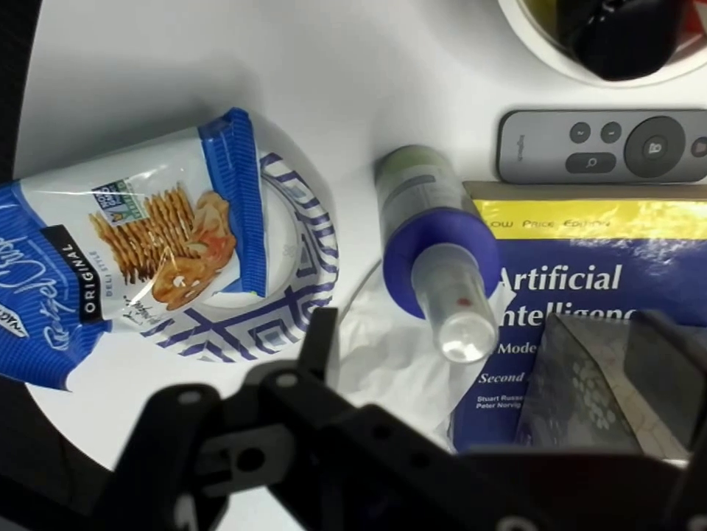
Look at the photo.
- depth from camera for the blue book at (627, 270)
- Approximately 32.4 centimeters.
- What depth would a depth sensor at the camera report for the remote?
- Its depth is about 32.8 centimeters.
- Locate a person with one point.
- There isn't a person in this view.
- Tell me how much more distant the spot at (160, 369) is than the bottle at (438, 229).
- I'd say 19.4 centimeters.
